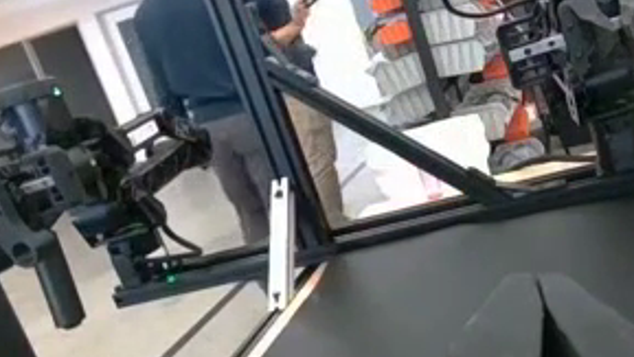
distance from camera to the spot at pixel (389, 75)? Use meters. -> Around 2.83 metres.
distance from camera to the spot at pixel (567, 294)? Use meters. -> Around 0.09 metres.
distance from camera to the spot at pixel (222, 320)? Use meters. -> Around 3.27 metres.
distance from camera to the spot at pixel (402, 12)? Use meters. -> Around 2.74 metres.
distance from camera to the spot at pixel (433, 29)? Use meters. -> Around 2.71 metres.
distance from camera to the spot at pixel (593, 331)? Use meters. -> Around 0.08 metres.
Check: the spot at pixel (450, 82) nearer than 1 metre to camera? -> No.
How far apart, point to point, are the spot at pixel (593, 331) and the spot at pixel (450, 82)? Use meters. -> Around 2.80 metres.
